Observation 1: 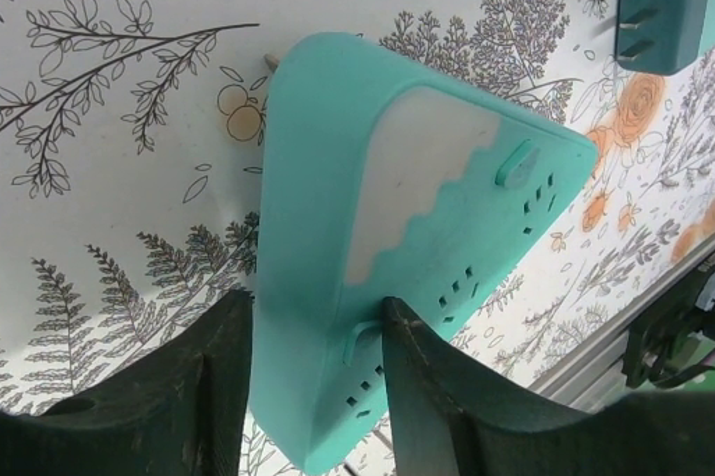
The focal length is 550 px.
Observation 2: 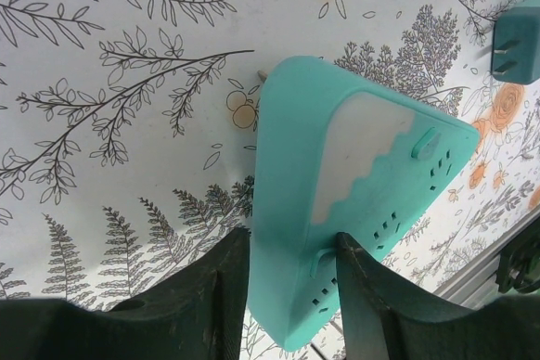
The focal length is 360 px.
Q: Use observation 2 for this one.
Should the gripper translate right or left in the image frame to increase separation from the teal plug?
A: left
